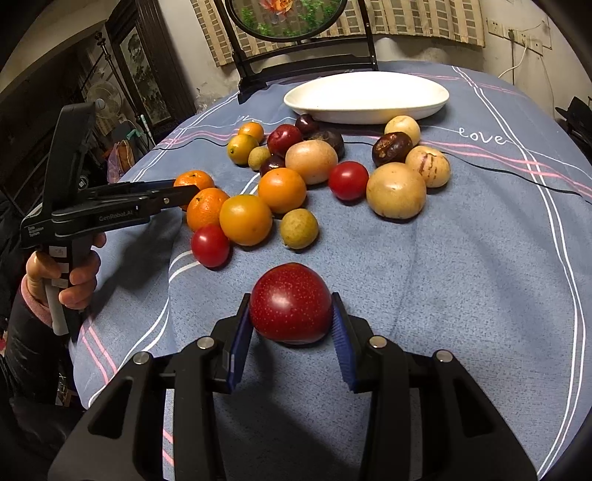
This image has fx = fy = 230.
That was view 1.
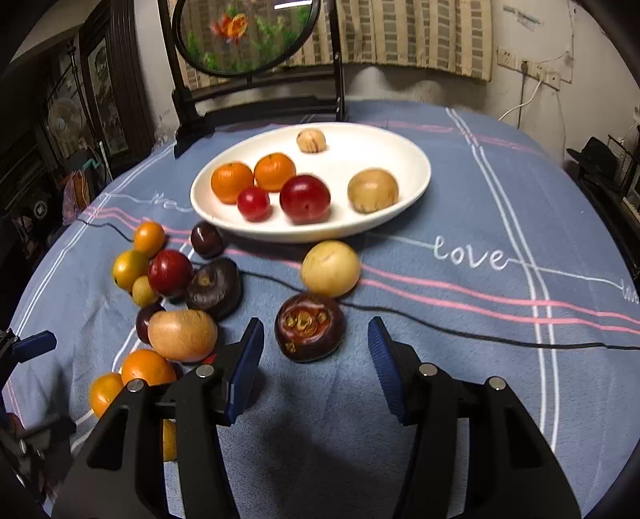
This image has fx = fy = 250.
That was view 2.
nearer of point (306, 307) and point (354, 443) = point (354, 443)
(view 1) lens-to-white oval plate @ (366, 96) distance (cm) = 31.2
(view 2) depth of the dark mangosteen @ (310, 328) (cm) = 13.0
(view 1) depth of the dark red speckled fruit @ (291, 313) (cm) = 9.4
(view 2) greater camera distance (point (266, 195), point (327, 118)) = point (327, 118)
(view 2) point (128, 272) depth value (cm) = 16.9
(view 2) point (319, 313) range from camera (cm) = 13.3
